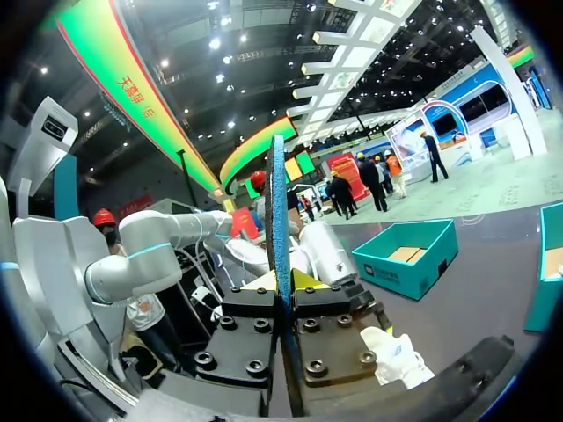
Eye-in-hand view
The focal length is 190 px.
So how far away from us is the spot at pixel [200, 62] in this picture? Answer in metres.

about 3.94 m

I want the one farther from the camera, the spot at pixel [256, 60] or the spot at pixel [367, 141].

the spot at pixel [367, 141]

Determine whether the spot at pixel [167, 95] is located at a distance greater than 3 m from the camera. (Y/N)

Y

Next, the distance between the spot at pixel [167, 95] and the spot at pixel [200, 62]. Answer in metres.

about 1.49 m

